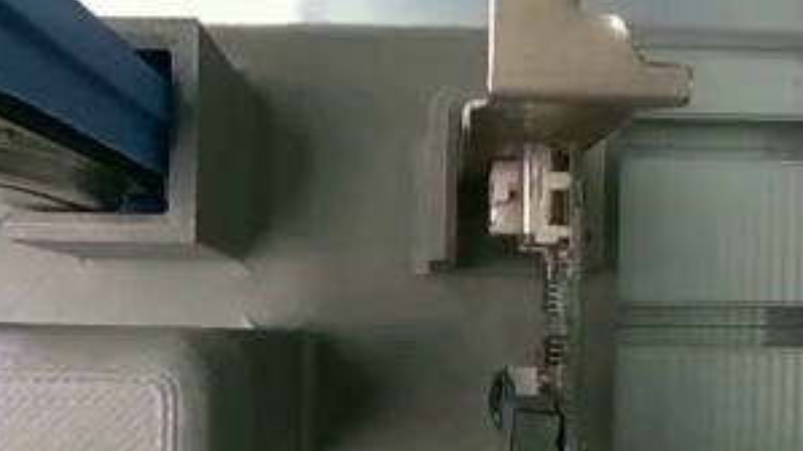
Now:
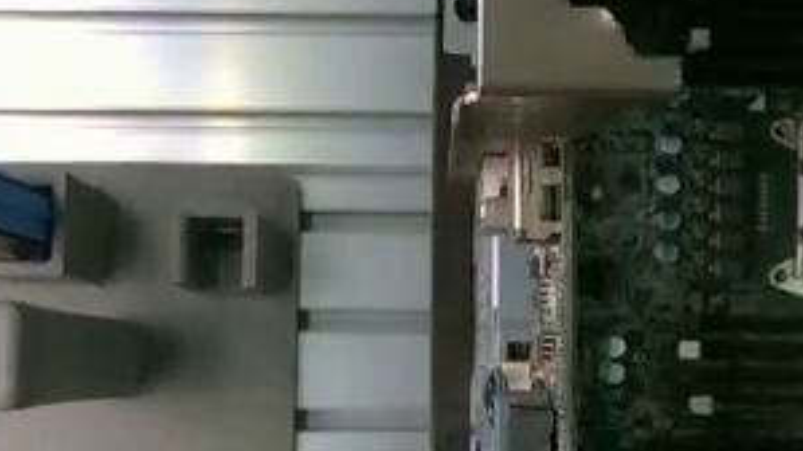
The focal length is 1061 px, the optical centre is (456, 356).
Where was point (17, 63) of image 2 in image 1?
out of view
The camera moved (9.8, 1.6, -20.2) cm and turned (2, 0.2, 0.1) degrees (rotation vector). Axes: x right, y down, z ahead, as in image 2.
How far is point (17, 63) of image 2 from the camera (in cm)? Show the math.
In image 1: out of view, so can't triangulate
Estimated depth ≈ 42.5 cm
